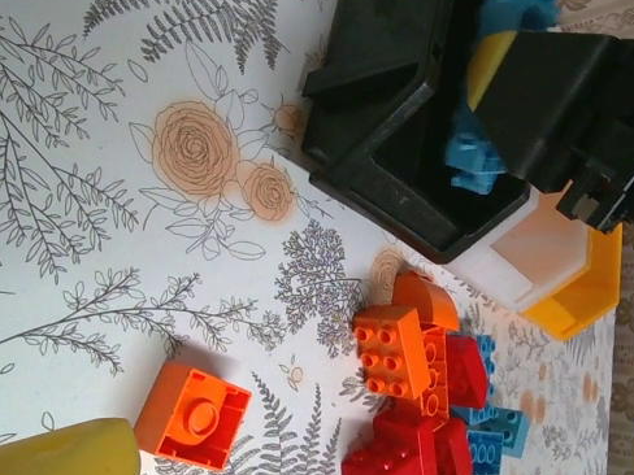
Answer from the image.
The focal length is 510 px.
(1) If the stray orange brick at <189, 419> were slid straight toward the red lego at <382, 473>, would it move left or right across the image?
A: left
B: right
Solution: B
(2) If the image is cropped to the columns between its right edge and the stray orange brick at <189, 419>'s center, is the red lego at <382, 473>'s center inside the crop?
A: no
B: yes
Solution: B
